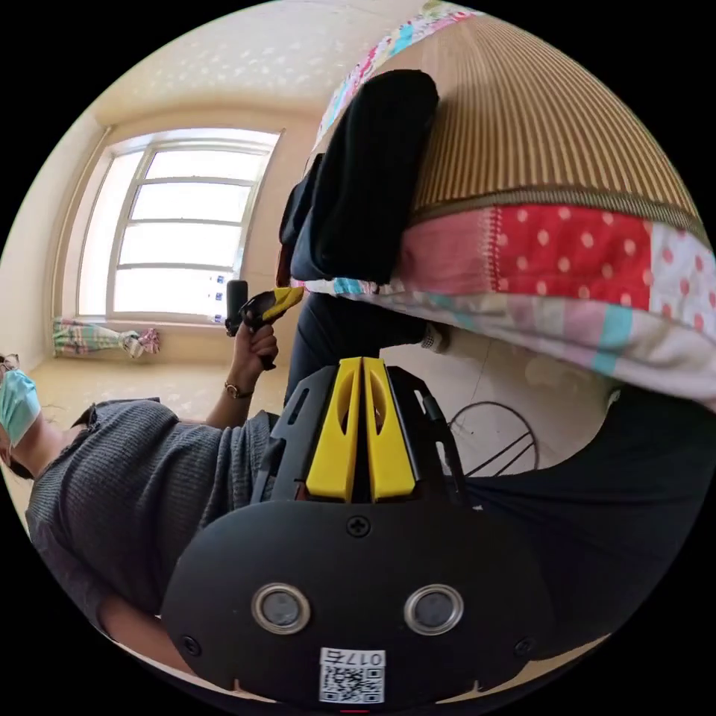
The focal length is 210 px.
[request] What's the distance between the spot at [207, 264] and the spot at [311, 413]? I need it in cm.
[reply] 203.0 centimetres
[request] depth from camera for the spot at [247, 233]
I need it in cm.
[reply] 133.8 centimetres
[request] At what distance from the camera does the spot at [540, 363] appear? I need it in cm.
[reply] 50.2 centimetres
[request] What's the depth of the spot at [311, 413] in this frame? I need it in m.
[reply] 0.083 metres
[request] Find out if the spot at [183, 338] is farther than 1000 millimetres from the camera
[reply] yep
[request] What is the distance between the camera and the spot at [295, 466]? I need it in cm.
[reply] 6.4 centimetres
